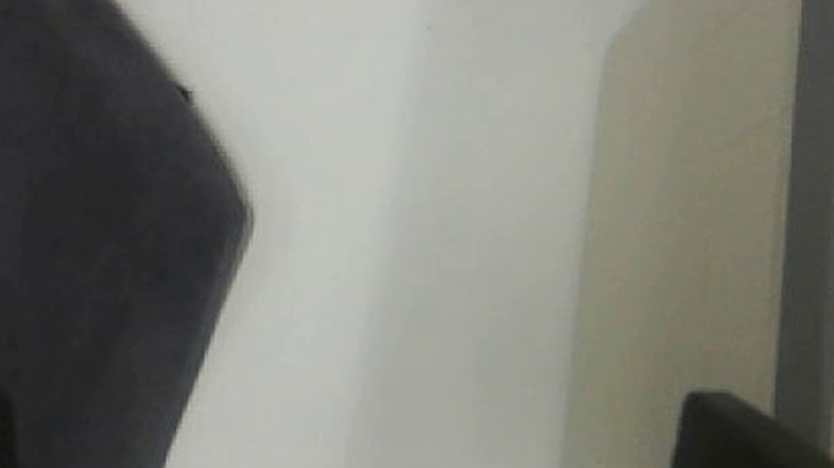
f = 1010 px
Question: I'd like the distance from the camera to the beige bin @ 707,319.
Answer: 11.5 in

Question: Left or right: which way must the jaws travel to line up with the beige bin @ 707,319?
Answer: Right

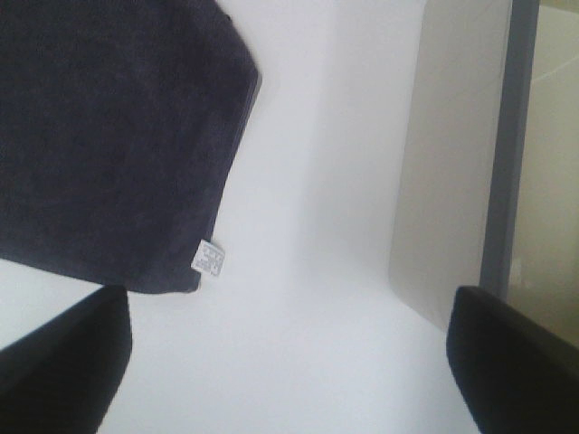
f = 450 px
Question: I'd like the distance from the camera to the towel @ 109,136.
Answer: 14.7 in

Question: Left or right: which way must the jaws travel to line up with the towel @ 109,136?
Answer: Left

